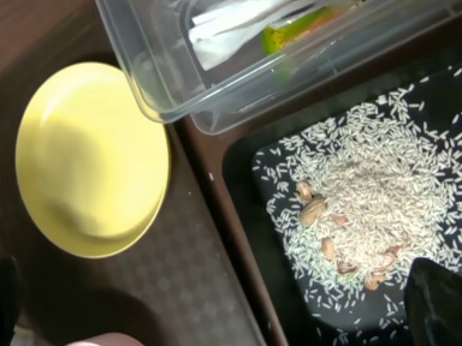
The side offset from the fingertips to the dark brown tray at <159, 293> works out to 5cm to the left.
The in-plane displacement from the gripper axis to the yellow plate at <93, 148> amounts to 12cm to the left and 9cm down.
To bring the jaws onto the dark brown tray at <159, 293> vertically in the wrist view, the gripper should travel 20cm down.
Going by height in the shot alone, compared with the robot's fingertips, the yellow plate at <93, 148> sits higher.
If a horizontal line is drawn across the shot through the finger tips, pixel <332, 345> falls below it.
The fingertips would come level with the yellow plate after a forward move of 28cm.
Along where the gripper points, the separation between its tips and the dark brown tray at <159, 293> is 20cm.
